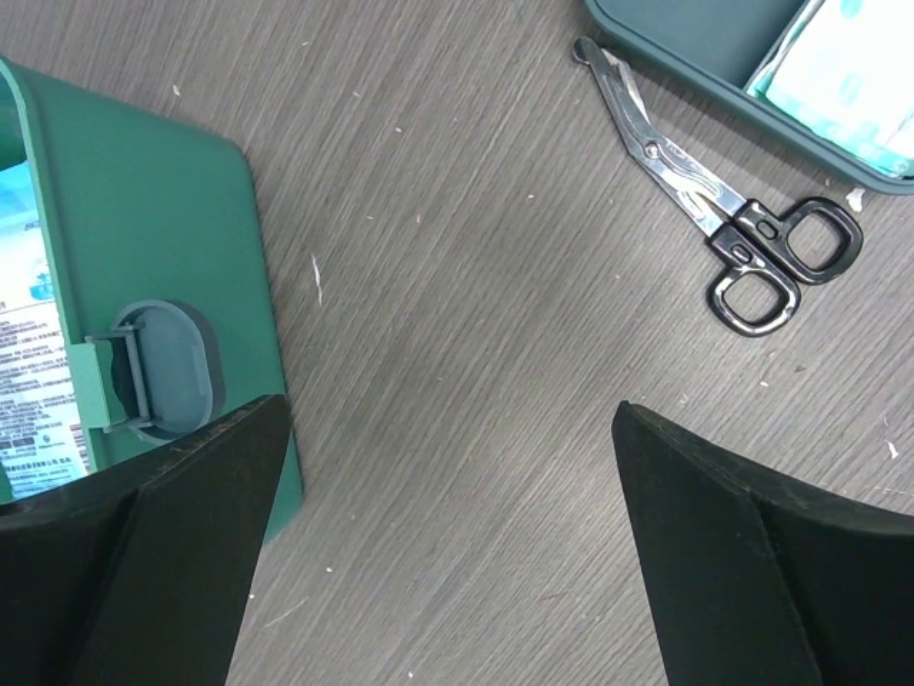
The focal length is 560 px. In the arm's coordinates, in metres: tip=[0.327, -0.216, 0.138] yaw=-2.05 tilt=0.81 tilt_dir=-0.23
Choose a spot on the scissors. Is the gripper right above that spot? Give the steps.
Scissors: at (750, 236)
Going straight down, the gripper lands at: (516, 354)
Offset right in the image ≈ 0.097 m
Offset up in the image ≈ 0.054 m
Image right, in the arm's axes = (cos(yaw), sin(yaw)) = (cos(-2.05), sin(-2.05)) = (-0.461, -0.887)
Image up, in the arm's axes = (-sin(yaw), cos(yaw)) = (0.887, -0.461)
Move = offset right × image right + offset up × image up = 0.097 × (-0.461, -0.887) + 0.054 × (0.887, -0.461) = (0.003, -0.111) m
New position = tip + move = (0.327, -0.216) + (0.003, -0.111) = (0.330, -0.327) m
Distance to move = √(0.003² + (-0.111)²) = 0.111 m
Lined up (within 0.02 m)? 0.111 ≥ 0.02, so no
